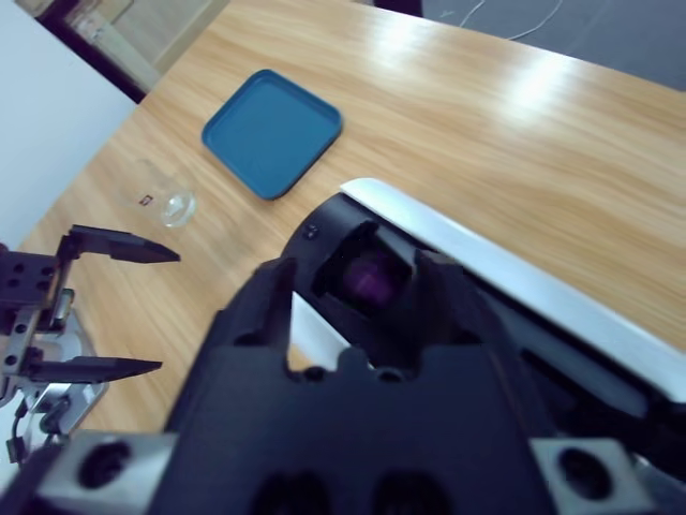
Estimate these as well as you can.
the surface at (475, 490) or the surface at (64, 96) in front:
the surface at (475, 490)
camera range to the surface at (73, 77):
640 mm
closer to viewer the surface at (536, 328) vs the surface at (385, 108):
the surface at (536, 328)
